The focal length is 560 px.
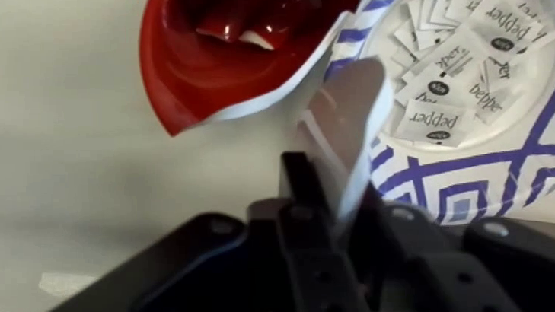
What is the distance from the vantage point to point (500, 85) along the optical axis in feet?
0.99

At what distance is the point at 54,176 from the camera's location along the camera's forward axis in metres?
0.29

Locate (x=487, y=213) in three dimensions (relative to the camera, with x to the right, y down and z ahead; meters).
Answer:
(0.106, 0.029, 0.300)

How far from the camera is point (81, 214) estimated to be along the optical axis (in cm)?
30.3

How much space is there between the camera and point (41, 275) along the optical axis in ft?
1.05

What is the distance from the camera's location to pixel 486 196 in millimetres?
303

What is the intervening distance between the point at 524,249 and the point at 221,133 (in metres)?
0.19

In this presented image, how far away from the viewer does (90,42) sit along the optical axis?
0.833 ft

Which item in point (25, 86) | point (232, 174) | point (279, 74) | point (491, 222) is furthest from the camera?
point (232, 174)

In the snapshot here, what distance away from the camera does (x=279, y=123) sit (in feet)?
0.97

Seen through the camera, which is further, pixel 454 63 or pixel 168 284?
pixel 454 63

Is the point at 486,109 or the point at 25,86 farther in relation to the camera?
the point at 486,109

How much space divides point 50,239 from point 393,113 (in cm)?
20.2

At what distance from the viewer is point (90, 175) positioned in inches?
11.46

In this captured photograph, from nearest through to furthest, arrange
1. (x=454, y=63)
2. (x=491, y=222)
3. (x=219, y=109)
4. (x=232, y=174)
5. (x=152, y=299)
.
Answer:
(x=152, y=299), (x=491, y=222), (x=219, y=109), (x=454, y=63), (x=232, y=174)

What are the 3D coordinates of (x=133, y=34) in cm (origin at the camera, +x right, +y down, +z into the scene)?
(-6.8, -5.7, 25.6)

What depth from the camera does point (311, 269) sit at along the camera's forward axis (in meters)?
0.10

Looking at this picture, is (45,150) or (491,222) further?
(45,150)

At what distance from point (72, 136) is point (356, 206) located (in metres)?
0.19

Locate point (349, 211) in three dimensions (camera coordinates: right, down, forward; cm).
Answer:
(1.7, 1.3, 13.9)

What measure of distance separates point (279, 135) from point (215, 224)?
183 mm

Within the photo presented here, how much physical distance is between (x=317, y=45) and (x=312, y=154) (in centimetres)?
8.6

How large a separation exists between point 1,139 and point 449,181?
234 millimetres
